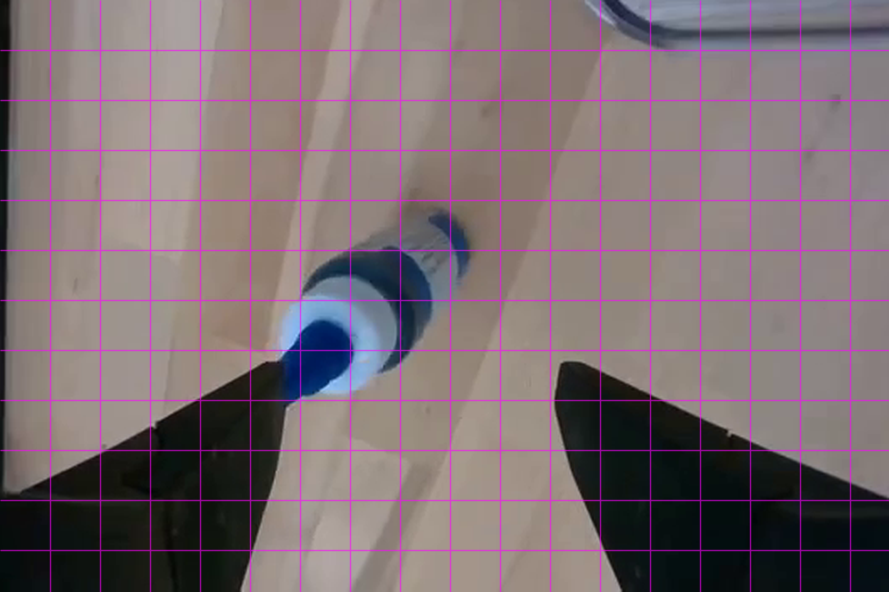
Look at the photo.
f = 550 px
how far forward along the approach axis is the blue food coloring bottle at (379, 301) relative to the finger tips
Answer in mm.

32 millimeters

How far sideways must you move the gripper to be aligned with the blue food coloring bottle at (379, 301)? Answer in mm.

Left by 9 millimeters

